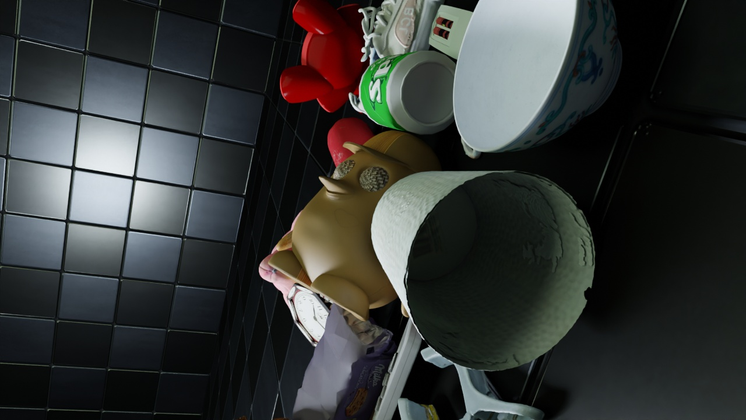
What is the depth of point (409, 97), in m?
0.57
